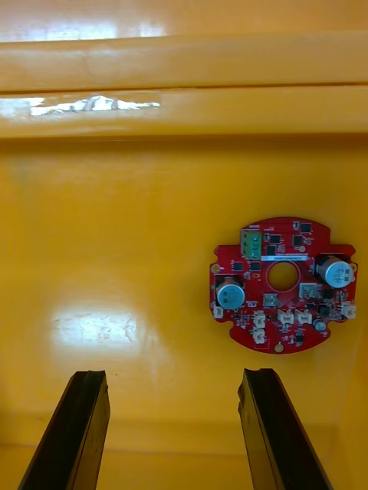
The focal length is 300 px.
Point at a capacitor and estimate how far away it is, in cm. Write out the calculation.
Location: (333, 271)
Endpoints: (325, 281), (345, 261)
Span in the image = √((345 - 325)² + (281 - 261)²) = 28 px
True span ≈ 1.5 cm
Distance = focal length · true span / span in the image = 300 · 1.5 / 28 = 16.1 cm
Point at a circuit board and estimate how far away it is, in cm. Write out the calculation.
Location: (241, 285)
Endpoints: (284, 217), (284, 353)
Span in the image = 353 - 217 = 136 px
True span ≈ 9.0 cm
Distance = focal length · true span / span in the image = 300 · 9.0 / 136 = 19.9 cm
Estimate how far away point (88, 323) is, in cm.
21.8
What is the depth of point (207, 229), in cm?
18.8
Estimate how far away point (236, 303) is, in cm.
17.6
